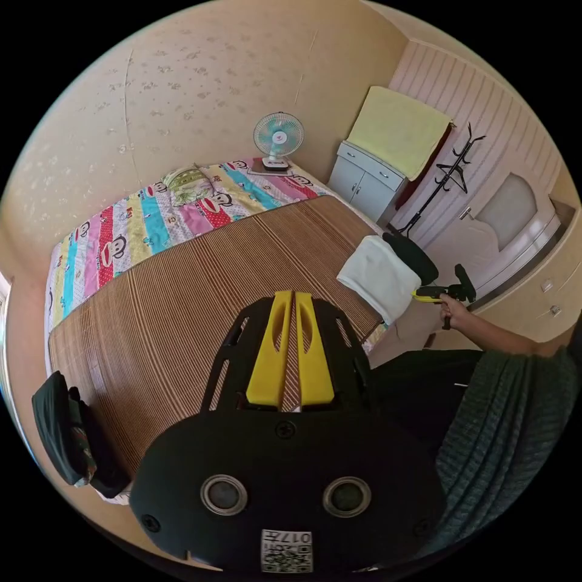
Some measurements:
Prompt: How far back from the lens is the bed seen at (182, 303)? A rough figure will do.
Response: 54 centimeters

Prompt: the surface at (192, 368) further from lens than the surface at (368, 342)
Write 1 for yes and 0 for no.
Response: 0

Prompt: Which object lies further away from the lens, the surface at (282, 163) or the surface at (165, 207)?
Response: the surface at (282, 163)

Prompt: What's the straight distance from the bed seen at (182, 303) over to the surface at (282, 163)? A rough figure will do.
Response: 122 centimeters

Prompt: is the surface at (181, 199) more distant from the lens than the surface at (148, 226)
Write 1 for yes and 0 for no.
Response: 1

